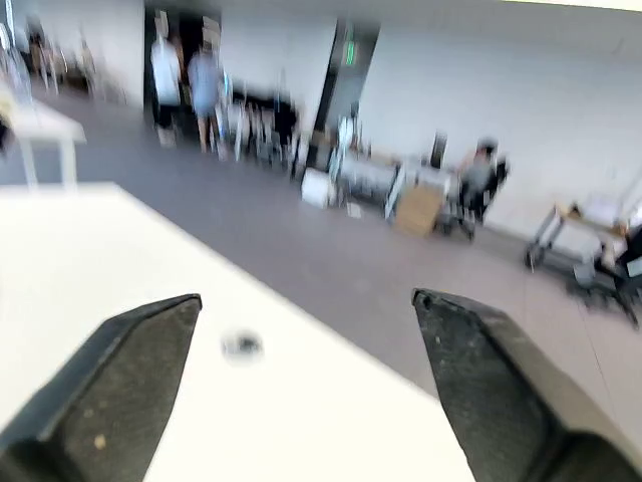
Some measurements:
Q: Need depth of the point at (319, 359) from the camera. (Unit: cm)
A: 40.1
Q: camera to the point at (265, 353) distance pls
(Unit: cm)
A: 39.1
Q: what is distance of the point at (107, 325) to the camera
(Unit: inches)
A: 2.7
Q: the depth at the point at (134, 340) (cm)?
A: 6.6
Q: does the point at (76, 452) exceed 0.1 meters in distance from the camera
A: No.
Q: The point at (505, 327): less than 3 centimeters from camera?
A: No.
